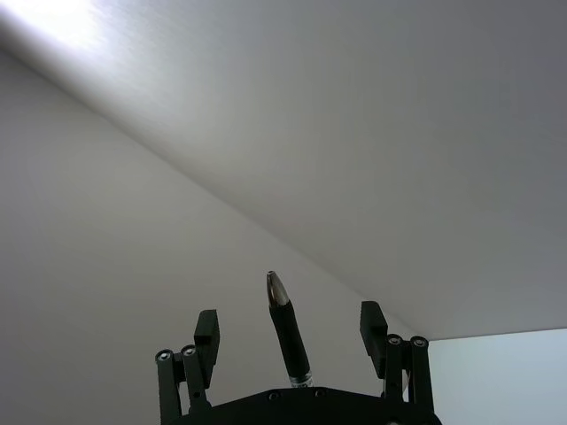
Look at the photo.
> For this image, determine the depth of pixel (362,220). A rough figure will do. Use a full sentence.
Measured from the camera, pixel (362,220) is 58 centimetres away.
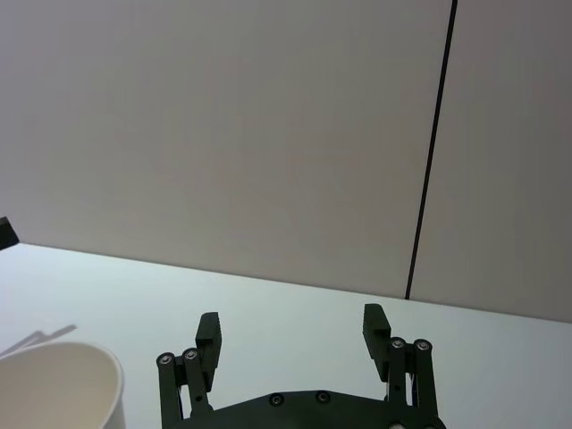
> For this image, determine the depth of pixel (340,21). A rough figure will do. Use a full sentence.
Measured from the camera, pixel (340,21) is 30 centimetres away.
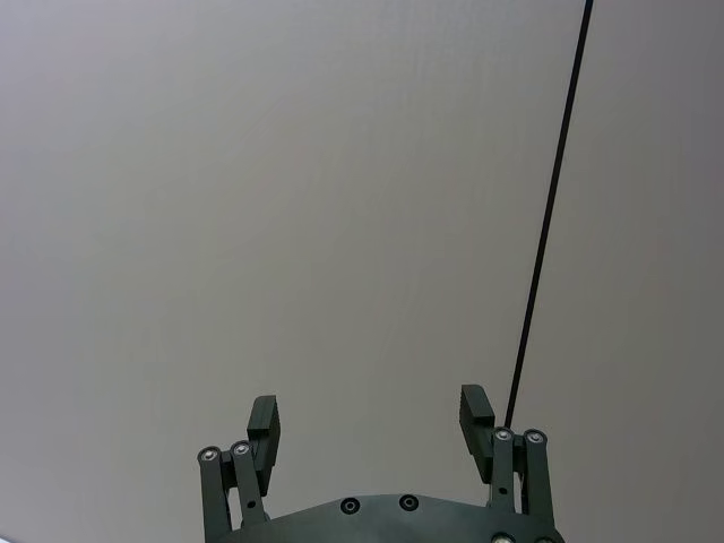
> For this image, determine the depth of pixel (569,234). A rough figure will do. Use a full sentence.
Measured from the camera, pixel (569,234) is 27 centimetres away.
